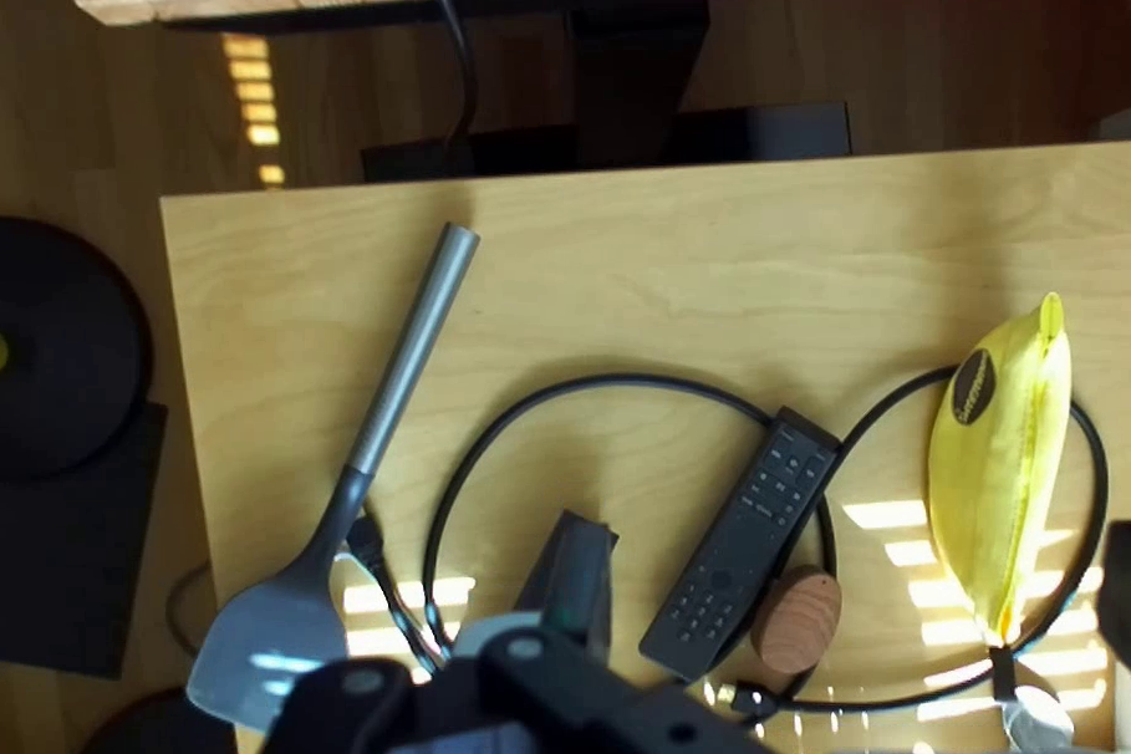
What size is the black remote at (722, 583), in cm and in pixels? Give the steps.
True span ~ 18.0 cm
Edge pixels: (671, 670), (817, 425)
Span in pixels = sqrt((817 - 671)**2 + (670 - 425)**2) = 285 px
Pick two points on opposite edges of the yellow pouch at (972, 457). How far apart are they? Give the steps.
True span ~ 8.0 cm
Edge pixels: (928, 448), (1055, 476)
Span in pixels = sqrt((1055 - 928)**2 + (476 - 448)**2) = 130 px
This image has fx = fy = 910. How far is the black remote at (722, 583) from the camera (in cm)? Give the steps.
Depth = focal length * true span / span in pixels = 910 * 18.0 / 285 = 57.5 cm
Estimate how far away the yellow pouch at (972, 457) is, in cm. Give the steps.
Depth = focal length * true span / span in pixels = 910 * 8.0 / 130 = 56.0 cm
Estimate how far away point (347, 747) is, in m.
0.10
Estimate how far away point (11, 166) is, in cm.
125.5
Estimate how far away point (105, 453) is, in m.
1.28
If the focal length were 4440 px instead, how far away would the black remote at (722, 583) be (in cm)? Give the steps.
Depth = focal length * true span / span in pixels = 4440 * 18.0 / 285 = 280.4 cm
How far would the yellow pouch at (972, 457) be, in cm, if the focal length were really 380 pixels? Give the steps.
Depth = focal length * true span / span in pixels = 380 * 8.0 / 130 = 23.4 cm
